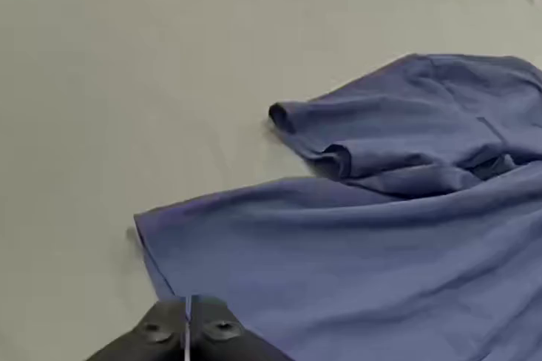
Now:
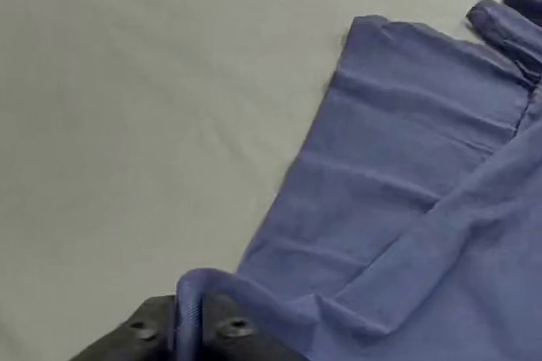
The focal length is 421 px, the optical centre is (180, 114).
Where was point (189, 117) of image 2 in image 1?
[133, 137]
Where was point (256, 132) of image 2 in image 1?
[186, 149]
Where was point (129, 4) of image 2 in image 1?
[96, 38]
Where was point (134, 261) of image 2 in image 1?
[80, 248]
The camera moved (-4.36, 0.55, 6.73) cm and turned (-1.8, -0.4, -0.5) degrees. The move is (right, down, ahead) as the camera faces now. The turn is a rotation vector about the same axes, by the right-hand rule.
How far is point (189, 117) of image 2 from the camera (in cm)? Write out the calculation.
Same point in image 1: (133, 137)
Lens distortion: small
Without the rotation = (133, 137) rotated by (1.8, 0.4, 0.5) degrees = (136, 123)
Shift in x = 136 − 189 = -53 px
Pixels from centre = 136 − 180 = -44 px
Depth = (focal length × move right − pixels from centre × move ahead) / shift = (421 × (-4.36) − (-44) × 6.73) / (-53) = (-1835.56 − (-296.12)) / (-53) = -1539.44 / (-53) = 29.0 cm
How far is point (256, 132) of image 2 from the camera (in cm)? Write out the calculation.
Same point in image 1: (186, 149)
Lens distortion: small
Without the rotation = (186, 149) rotated by (1.8, 0.4, 0.5) degrees = (189, 136)
Shift in x = 189 − 256 = -67 px
Pixels from centre = 189 − 180 = 9 px
Depth = (focal length × move right − pixels from centre × move ahead) / shift = (421 × (-4.36) − 9 × 6.73) / (-67) = (-1835.56 − 60.57) / (-67) = -1896.13 / (-67) = 28.3 cm
